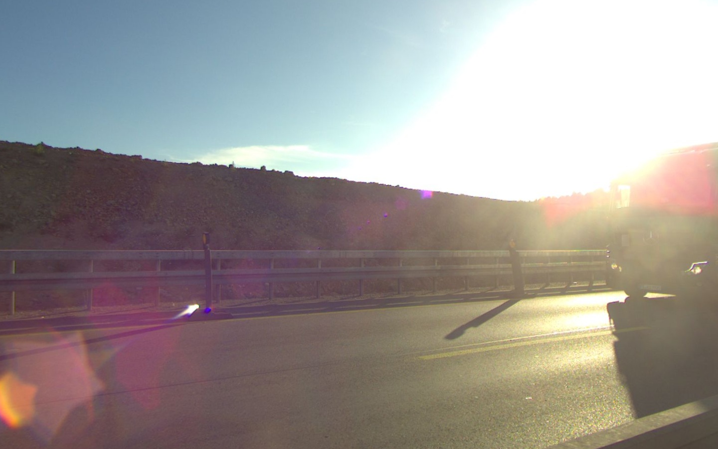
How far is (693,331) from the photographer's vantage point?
8014mm

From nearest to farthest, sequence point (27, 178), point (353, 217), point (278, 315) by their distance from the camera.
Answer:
point (278, 315) → point (27, 178) → point (353, 217)

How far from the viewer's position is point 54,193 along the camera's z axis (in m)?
15.5

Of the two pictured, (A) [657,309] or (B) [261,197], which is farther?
(B) [261,197]

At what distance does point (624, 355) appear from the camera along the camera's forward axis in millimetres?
6328

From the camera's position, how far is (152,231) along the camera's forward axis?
51.4ft

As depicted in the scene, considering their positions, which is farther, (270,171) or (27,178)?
(270,171)

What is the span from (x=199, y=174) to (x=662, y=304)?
1627 centimetres

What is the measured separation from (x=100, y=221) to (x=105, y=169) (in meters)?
3.96

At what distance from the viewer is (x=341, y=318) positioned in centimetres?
865

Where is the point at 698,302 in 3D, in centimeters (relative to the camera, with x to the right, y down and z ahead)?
(798, 176, 1204)

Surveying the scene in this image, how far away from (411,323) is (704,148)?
34.4 feet

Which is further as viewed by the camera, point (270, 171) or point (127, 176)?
point (270, 171)

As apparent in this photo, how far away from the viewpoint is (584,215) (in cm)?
3395

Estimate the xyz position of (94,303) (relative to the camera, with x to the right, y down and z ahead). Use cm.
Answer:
(-558, 160, 1003)

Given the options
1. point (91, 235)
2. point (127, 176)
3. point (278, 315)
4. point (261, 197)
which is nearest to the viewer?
point (278, 315)

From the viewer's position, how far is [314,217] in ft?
68.3

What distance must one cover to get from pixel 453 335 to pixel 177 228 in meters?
11.3

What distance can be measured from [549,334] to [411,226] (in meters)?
15.7

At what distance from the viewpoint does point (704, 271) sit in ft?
39.8

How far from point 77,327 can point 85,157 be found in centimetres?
1298

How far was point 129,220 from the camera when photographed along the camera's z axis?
15900 millimetres

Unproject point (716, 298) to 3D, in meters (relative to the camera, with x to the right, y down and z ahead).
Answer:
(8.73, 1.76, 12.53)
